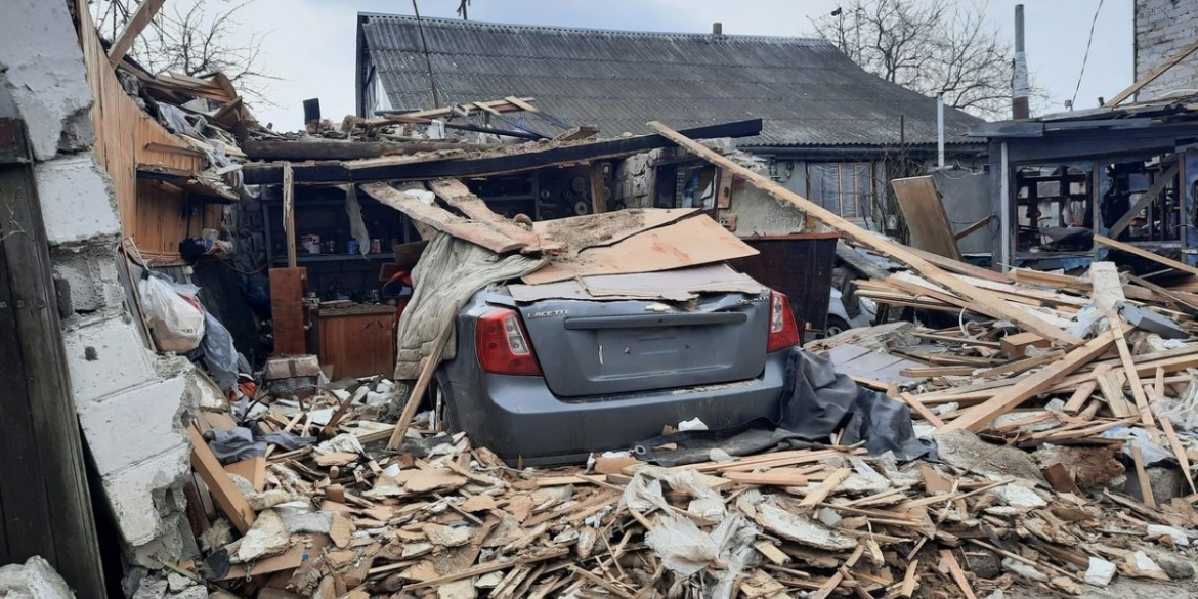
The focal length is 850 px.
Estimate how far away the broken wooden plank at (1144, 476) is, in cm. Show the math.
Edge pixels: (1132, 444), (1151, 508)
True span ≈ 35.1 cm
Span in pixels = √((1151 - 1132)² + (508 - 444)²) = 67 px
Distance = focal length × true span / span in pixels = 850 × 35.1 / 67 = 445.3 cm
